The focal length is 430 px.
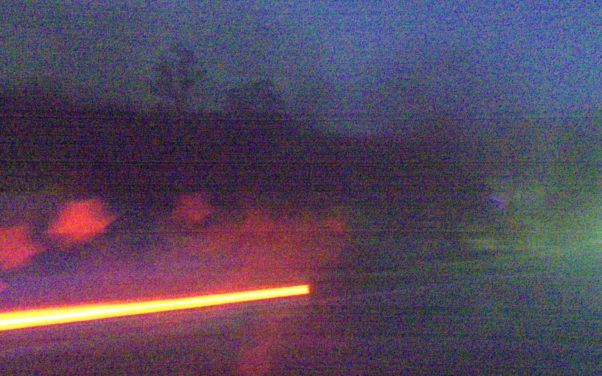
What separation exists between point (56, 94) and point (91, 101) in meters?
0.75

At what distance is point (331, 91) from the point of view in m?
13.5

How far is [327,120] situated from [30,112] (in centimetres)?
775

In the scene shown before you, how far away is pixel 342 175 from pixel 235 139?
3.60 metres

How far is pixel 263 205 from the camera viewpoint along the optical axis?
10.8m

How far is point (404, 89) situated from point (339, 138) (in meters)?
2.64

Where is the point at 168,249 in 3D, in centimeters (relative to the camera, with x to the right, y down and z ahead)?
(-92, 41, 305)

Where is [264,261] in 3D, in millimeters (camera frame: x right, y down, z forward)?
(-266, 520, 3189)

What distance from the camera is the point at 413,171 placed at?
45.2 ft

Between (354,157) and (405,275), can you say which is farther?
(354,157)

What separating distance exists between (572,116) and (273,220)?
15009mm

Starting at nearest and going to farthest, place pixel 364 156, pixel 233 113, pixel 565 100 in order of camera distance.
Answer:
pixel 233 113 → pixel 364 156 → pixel 565 100

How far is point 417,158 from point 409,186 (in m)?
0.95

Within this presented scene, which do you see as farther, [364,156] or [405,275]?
[364,156]

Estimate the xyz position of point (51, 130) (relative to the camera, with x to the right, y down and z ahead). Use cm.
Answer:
(-612, -137, 1089)

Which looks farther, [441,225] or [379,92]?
[379,92]

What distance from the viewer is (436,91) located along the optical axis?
14597mm

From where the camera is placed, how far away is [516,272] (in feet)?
26.1

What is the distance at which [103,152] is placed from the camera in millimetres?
10401

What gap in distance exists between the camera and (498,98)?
1543 centimetres

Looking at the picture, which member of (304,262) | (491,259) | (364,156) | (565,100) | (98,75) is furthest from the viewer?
(565,100)

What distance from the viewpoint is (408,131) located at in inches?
555

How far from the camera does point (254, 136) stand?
469 inches
